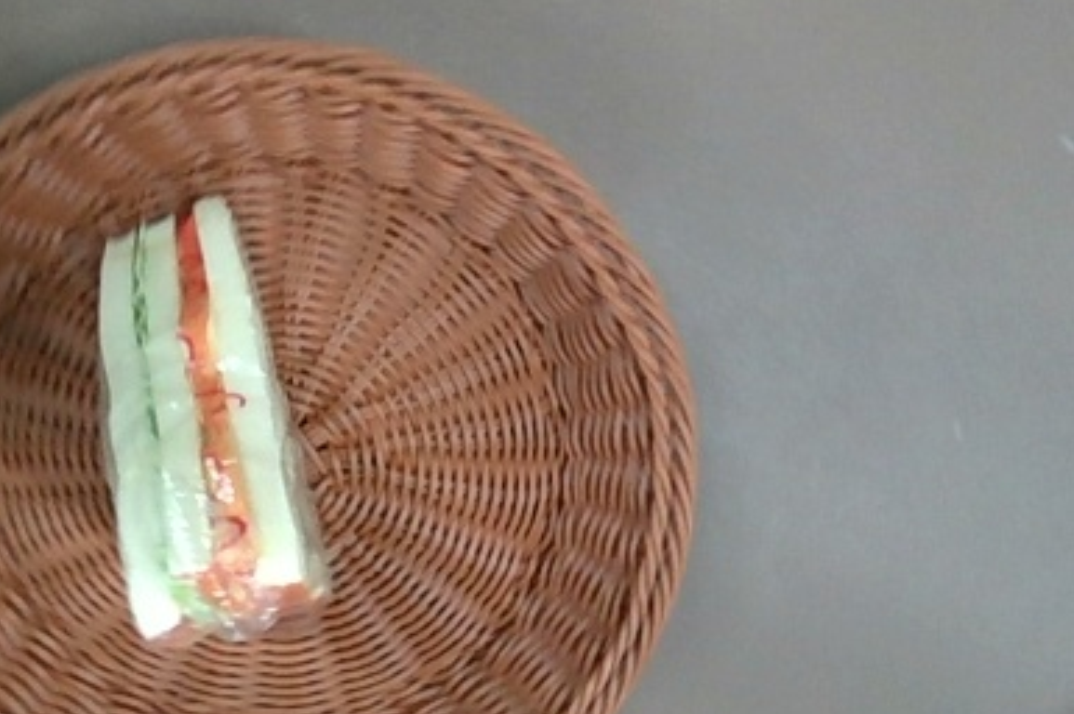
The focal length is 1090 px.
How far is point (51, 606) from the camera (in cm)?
41.1
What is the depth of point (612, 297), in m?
0.364
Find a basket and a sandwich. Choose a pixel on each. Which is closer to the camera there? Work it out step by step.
Basket: pixel (478, 659), depth ≈ 42.7 cm
Sandwich: pixel (213, 422), depth ≈ 31.9 cm
Depths: 31.9 < 42.7
Closer: sandwich
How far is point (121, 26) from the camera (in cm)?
39.1
